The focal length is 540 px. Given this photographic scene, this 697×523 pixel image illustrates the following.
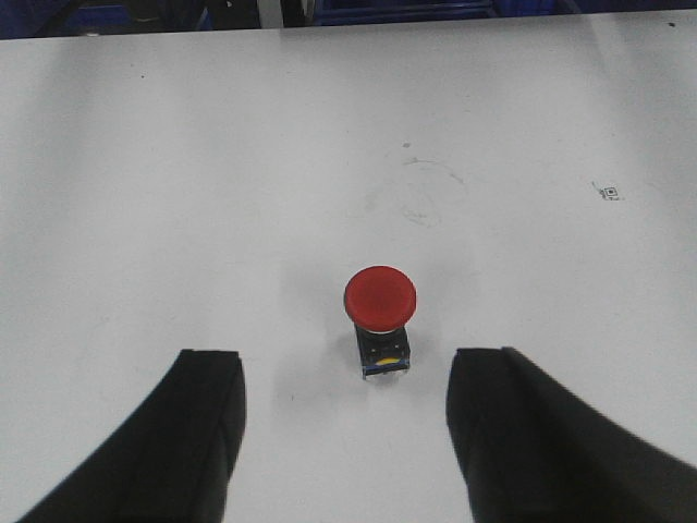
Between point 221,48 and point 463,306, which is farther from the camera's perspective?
point 221,48

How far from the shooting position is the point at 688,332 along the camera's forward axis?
0.352 meters

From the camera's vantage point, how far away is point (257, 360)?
0.344 m

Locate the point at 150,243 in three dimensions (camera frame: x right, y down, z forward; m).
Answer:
(-0.144, 0.000, 0.396)

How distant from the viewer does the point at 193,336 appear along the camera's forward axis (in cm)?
35.4

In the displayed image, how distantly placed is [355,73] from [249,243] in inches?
7.97

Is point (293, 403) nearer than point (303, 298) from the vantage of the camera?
Yes

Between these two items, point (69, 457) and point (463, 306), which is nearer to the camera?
point (69, 457)

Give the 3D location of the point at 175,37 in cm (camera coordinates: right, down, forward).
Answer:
(-16.9, -20.4, 53.4)

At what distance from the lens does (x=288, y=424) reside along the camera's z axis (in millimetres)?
321

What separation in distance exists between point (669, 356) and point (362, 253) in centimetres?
20.8

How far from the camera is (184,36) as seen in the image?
0.535 meters

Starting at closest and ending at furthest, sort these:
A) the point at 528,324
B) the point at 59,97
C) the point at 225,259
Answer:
1. the point at 528,324
2. the point at 225,259
3. the point at 59,97

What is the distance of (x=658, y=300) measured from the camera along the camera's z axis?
0.366 metres

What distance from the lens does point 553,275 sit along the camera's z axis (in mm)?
377

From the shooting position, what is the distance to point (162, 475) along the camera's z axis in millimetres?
77

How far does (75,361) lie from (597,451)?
13.59 inches

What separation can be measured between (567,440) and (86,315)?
35.4 cm

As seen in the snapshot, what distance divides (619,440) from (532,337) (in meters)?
0.288

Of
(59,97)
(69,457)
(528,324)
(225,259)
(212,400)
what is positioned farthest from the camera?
(59,97)

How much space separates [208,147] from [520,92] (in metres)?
0.275

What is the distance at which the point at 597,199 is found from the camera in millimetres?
414

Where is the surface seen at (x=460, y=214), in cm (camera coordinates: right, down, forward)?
(8.5, -2.3, 40.8)
